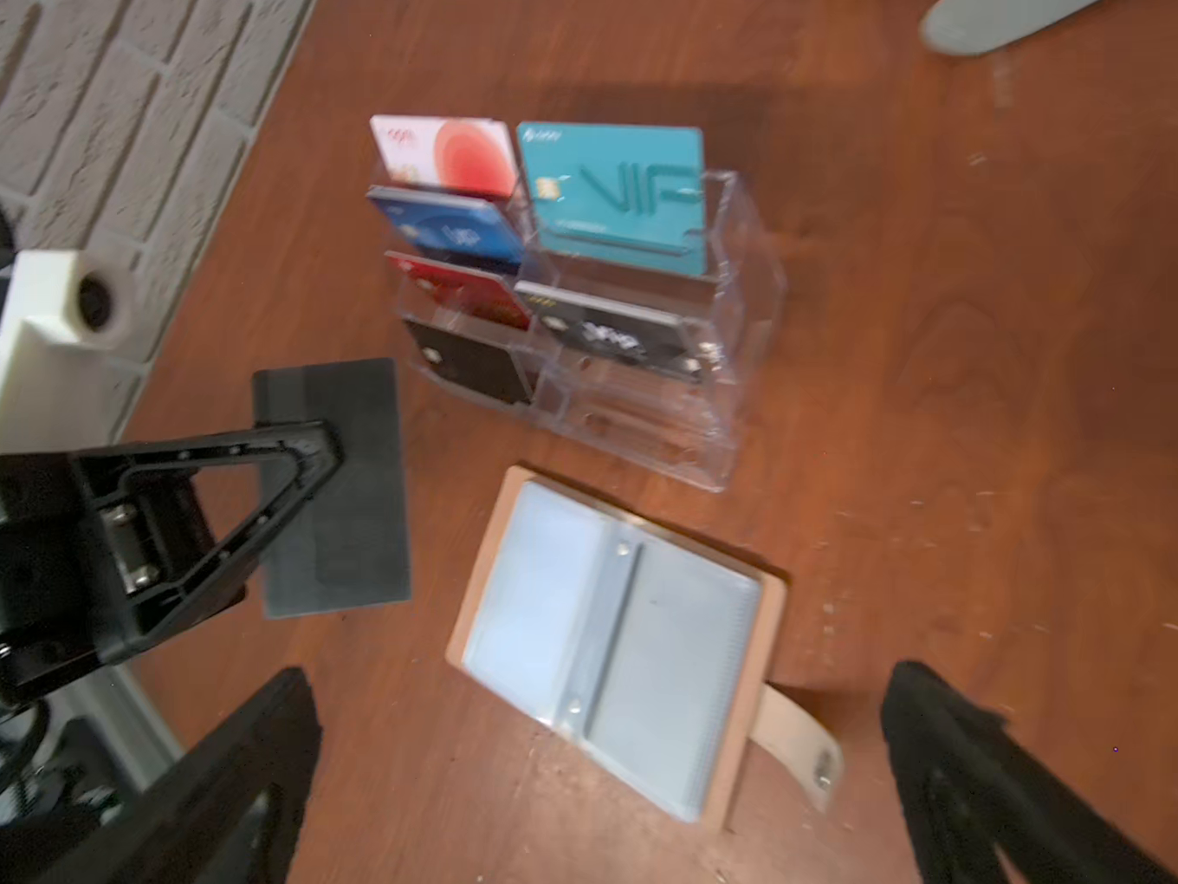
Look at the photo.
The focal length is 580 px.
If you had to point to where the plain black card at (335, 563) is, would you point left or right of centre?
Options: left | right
left
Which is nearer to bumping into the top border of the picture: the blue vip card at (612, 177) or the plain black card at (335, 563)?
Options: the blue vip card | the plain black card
the blue vip card
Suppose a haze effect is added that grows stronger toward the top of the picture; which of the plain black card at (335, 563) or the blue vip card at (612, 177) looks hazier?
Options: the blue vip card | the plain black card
the blue vip card
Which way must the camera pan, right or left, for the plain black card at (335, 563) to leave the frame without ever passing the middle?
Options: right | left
right
